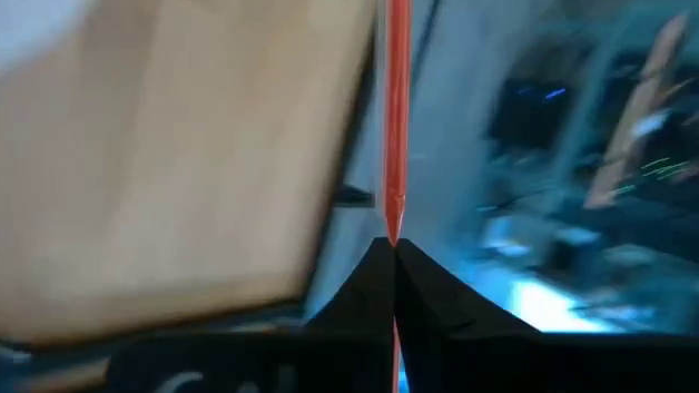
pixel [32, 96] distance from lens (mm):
254
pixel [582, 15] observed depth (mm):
2199
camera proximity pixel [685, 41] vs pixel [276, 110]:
pixel [276, 110]
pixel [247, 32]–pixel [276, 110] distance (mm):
86
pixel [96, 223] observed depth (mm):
309
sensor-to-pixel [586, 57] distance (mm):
2238
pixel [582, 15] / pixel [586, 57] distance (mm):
254
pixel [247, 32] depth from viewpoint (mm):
358
